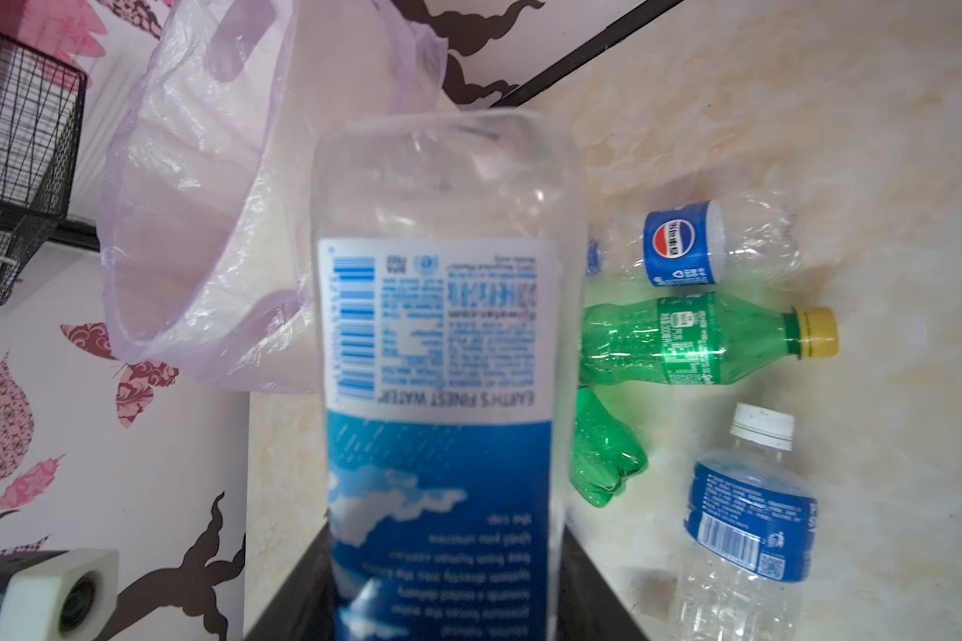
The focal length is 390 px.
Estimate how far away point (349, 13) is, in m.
0.19
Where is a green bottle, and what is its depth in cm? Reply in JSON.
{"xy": [701, 338], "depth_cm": 26.0}
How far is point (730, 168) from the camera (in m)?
0.32
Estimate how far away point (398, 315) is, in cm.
6.5
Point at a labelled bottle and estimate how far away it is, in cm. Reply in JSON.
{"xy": [752, 504], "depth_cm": 23.0}
